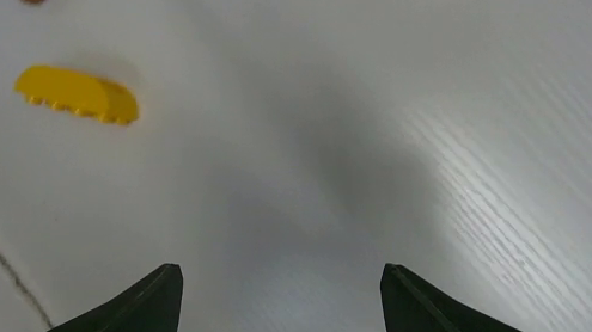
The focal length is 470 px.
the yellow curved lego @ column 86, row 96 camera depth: 25.8 cm
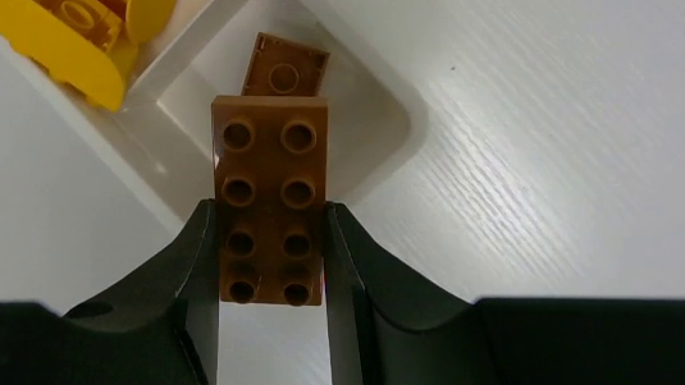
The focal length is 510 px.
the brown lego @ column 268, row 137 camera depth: 13.1 cm
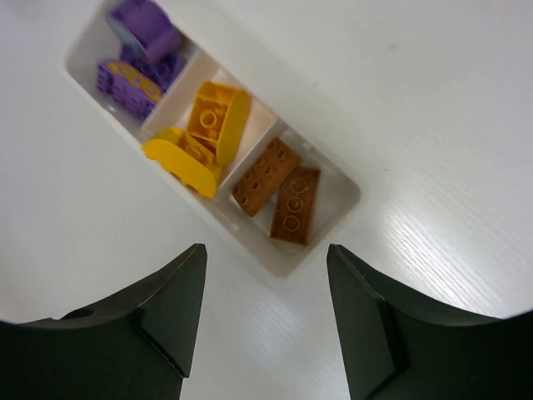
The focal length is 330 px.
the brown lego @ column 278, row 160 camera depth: 26.0 cm
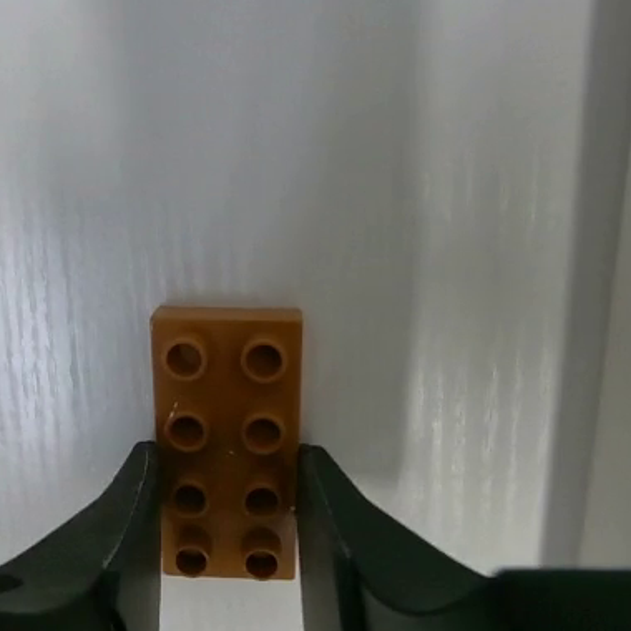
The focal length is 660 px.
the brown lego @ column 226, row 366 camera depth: 13.4 cm
